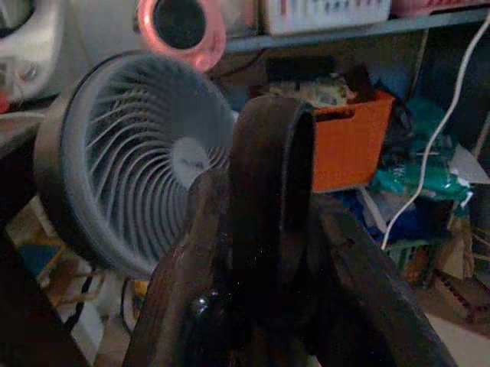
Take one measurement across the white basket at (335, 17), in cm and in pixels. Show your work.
Physical size: about 21.7 cm
Opposite edges: (264, 17), (387, 17)
Size in the image = 387 - 264 = 123 px
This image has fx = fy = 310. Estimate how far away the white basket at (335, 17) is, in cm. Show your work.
Distance from the camera = focal length * physical size / size in the image = 310 * 21.7 / 123 = 54.7 cm
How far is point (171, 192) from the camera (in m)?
0.299
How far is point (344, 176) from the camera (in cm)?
68.3
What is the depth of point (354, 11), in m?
0.522
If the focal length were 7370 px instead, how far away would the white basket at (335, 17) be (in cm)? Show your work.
Distance from the camera = focal length * physical size / size in the image = 7370 * 21.7 / 123 = 1300.2 cm
